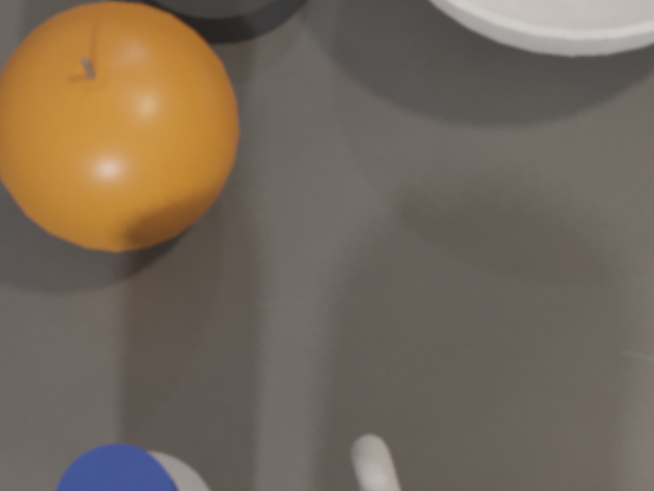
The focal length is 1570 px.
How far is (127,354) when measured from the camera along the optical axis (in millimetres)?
512

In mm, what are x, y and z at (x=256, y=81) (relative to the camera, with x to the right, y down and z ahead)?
(-24, -56, 543)

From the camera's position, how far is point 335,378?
1.658 feet

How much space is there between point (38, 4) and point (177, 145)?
120mm

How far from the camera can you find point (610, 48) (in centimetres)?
49.0

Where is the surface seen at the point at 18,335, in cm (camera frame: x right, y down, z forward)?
(-10.2, 3.0, 51.7)

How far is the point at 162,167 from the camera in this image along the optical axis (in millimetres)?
469

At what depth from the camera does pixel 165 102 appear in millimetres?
468

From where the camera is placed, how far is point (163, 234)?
49.1 cm

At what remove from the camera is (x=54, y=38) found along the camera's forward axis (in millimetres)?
476

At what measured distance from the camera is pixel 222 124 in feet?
1.587

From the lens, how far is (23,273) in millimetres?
524

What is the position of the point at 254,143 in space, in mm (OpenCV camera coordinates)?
(-25, -35, 535)
